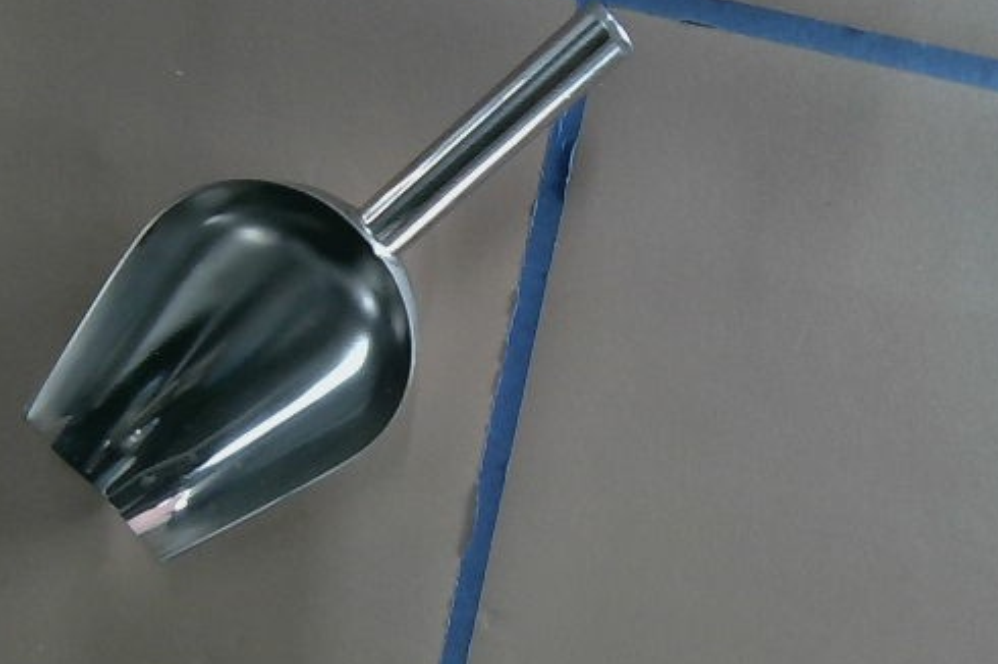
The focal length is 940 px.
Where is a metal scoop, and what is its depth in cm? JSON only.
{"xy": [241, 355], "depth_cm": 30.7}
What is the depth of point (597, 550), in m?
0.353
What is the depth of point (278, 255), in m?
0.295
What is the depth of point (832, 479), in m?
0.348
